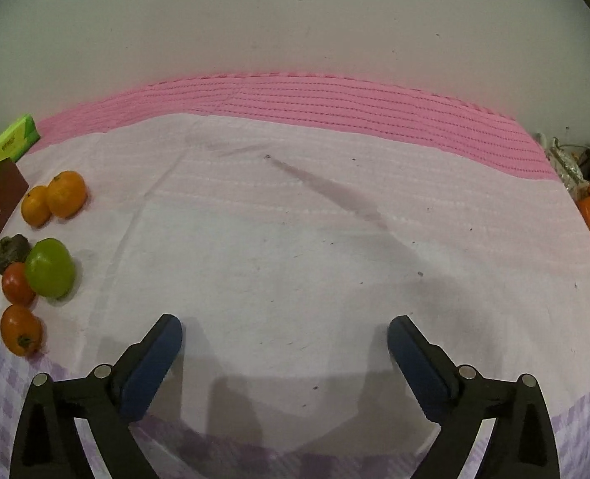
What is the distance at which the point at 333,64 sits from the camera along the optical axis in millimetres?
298

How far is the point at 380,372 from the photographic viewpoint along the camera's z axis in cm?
10.0

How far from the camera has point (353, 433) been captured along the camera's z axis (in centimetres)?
8.3

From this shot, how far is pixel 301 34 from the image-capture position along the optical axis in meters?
0.27

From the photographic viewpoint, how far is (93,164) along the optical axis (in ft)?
0.63

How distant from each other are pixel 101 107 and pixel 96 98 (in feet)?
0.25

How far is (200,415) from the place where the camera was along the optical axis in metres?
0.09

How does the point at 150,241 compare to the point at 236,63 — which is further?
the point at 236,63

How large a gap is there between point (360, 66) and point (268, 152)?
24.3 centimetres

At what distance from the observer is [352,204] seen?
0.15 m

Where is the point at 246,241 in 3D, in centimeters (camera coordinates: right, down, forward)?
(-2.7, 0.1, 14.0)

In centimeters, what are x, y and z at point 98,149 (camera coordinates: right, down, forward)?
(-21.7, -10.2, 21.0)

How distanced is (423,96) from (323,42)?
15.8 cm

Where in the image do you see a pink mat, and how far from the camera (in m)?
[325,99], 0.263 m

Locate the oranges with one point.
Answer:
(66, 194)

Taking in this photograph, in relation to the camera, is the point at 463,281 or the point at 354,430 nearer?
the point at 354,430

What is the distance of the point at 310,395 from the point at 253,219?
10.0 cm

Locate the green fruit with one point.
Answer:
(50, 268)

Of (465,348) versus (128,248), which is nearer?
(465,348)

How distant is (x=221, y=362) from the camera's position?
0.331ft
